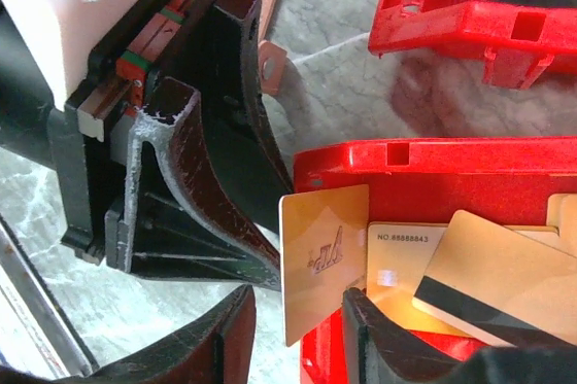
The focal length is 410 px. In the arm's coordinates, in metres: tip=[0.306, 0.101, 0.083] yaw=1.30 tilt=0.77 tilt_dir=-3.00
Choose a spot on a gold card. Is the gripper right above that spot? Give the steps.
Gold card: pixel (323, 221)
Where the gripper would land: (327, 274)
Gap right in the picture ≈ -0.001 m
Gap up in the picture ≈ 0.023 m
Picture right, in the arm's axes = (cos(yaw), sin(yaw)) = (cos(1.30), sin(1.30)) = (0.267, 0.964)
Picture up, in the arm's axes = (-sin(yaw), cos(yaw)) = (-0.964, 0.267)
Move = gap right × picture right + gap up × picture up = -0.001 × (0.267, 0.964) + 0.023 × (-0.964, 0.267) = (-0.022, 0.005) m
Goal = tip + move = (0.306, 0.101) + (-0.022, 0.005) = (0.284, 0.106) m
Length of the move = √((-0.022)² + 0.005²) = 0.023 m
Lined up (within 0.02 m)? 0.023 ≥ 0.02, so no
